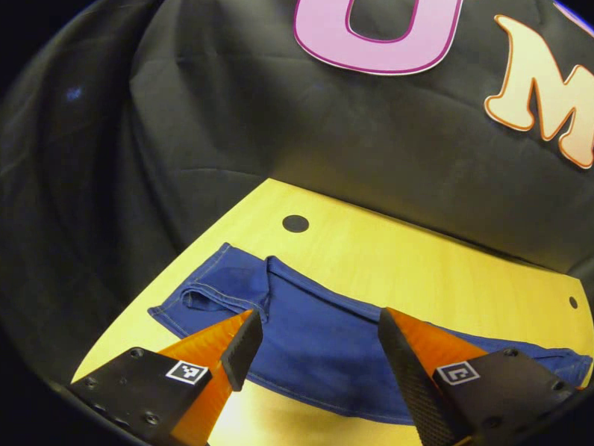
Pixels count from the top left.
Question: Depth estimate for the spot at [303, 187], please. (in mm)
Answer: Somewhere near 569 mm.

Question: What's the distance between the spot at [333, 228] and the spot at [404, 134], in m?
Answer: Somewhere around 0.249 m.

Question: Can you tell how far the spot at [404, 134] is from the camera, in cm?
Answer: I'd estimate 36.4 cm.

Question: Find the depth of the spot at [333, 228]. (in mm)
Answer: Looks like 481 mm.

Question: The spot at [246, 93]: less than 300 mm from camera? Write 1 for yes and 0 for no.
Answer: 0

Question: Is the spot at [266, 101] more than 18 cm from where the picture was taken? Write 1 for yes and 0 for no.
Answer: 1

